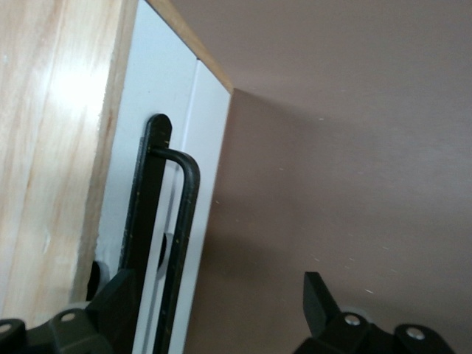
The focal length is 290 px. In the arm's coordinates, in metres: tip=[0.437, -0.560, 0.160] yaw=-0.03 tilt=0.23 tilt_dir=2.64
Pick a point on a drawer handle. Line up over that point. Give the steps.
Drawer handle: pixel (180, 220)
Going straight down, the gripper lands at: (259, 236)
Offset right in the image ≈ -0.027 m
Offset up in the image ≈ 0.038 m
Image right, in the arm's axes = (cos(yaw), sin(yaw)) = (cos(-0.03), sin(-0.03)) = (1.000, -0.030)
Image up, in the arm's axes = (-sin(yaw), cos(yaw)) = (0.030, 1.000)
Move = offset right · image right + offset up · image up = -0.027 · (1.000, -0.030) + 0.038 · (0.030, 1.000) = (-0.026, 0.039) m
Goal = tip + move = (0.437, -0.560) + (-0.026, 0.039) = (0.411, -0.521) m
Length of the move = √((-0.026)² + 0.039²) = 0.047 m
Already lined up (within 0.02 m)? 0.047 ≥ 0.02, so no
